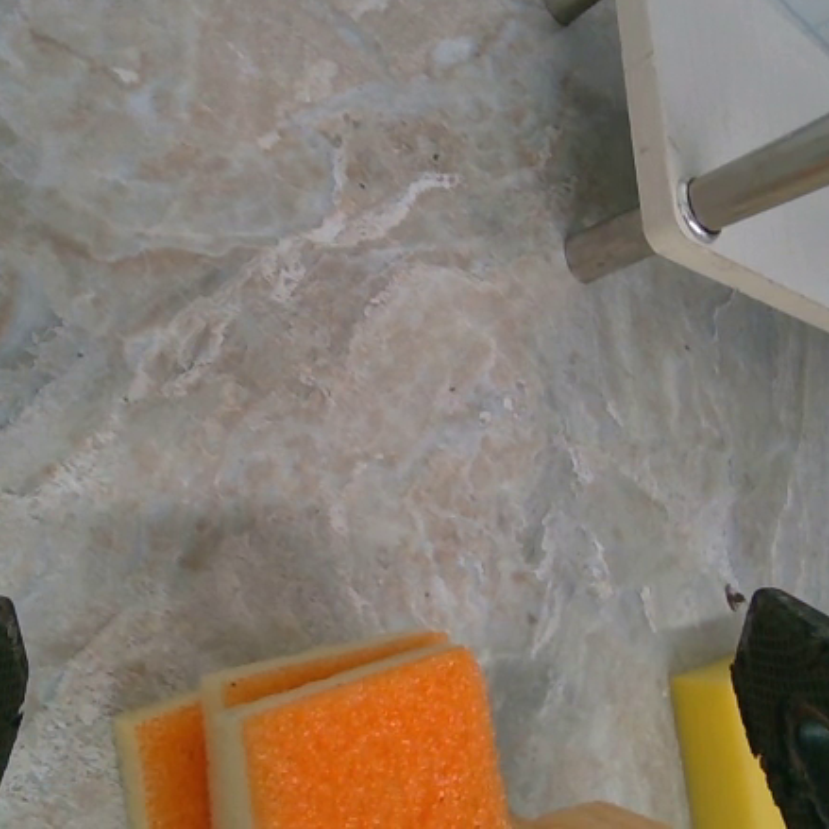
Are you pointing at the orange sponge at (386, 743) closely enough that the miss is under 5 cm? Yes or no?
no
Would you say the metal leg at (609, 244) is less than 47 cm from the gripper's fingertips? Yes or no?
yes
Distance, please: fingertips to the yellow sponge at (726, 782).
30.6 cm
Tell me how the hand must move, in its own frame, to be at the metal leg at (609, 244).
right 11.1 cm, then down 3.2 cm, then forward 27.2 cm
